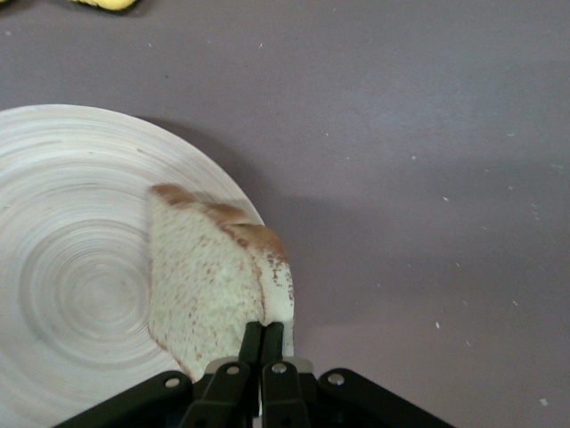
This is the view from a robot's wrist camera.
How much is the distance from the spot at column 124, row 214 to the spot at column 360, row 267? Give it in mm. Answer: 194 millimeters
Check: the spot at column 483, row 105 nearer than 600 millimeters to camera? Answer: yep
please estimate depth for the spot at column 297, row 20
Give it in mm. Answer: 256 millimeters
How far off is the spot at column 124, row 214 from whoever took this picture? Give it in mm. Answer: 256 millimeters
